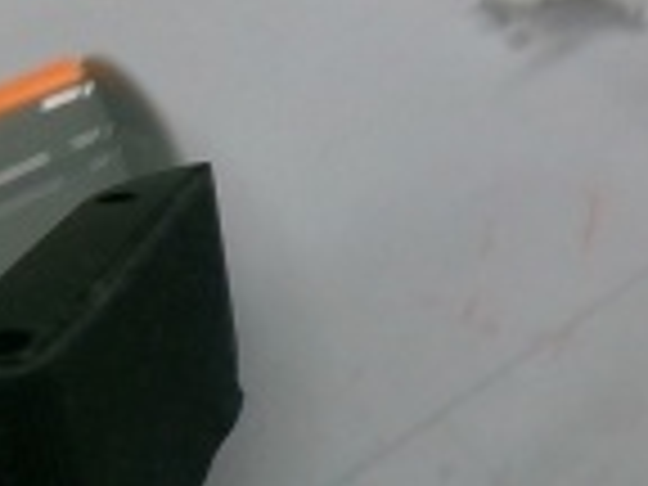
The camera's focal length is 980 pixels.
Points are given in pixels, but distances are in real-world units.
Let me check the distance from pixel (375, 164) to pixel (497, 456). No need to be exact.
Around 8 centimeters
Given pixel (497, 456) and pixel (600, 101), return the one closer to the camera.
Pixel (497, 456)
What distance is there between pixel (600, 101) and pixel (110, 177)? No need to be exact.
Around 12 centimeters
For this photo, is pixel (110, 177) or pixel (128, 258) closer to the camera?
Pixel (128, 258)
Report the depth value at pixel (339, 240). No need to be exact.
Around 23 centimeters
